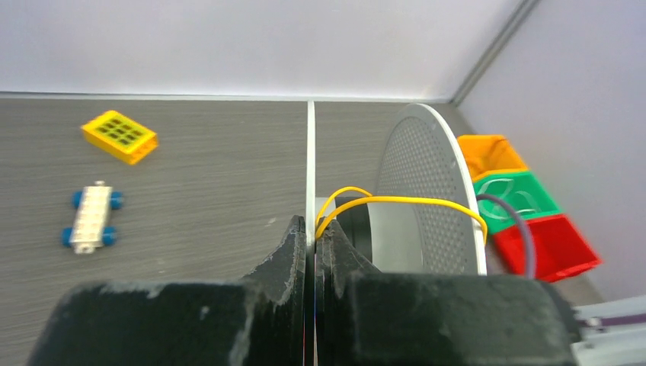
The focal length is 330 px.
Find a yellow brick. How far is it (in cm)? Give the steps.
Position in the image: (113, 133)
Endpoints: (110, 153), (129, 118)
Apparent size = sqrt((129 - 110)**2 + (153 - 118)**2) = 40 px
Physical size ~ 7.2 cm
Depth = focal length * physical size / apparent size = 330 * 7.2 / 40 = 59.4 cm
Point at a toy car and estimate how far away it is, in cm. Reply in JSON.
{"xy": [88, 235], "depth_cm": 45.8}
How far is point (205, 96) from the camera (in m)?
0.741
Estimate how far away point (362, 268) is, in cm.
8.6
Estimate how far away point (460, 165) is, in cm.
13.6
